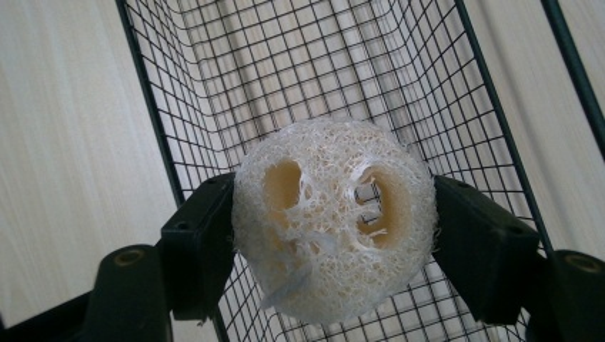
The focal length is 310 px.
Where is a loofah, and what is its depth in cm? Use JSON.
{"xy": [330, 261], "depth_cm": 8.0}
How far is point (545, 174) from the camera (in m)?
0.204
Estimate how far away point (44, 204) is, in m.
0.224
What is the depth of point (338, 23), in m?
0.216
